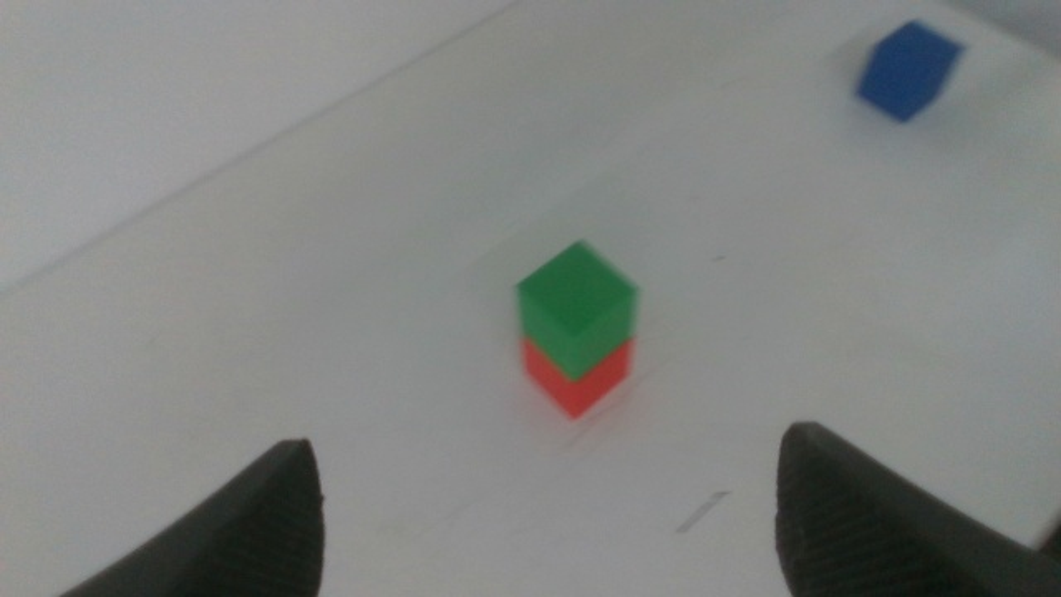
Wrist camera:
After img = np.flipud(img), which side of the blue cube at (915, 55) is the green cube at (576, 296) on, left or right?
Options: left | right
=> left
Suppose the picture is spun 180°: on which side of the blue cube at (915, 55) does the green cube at (576, 296) land, right or left?
Options: right | left
=> right
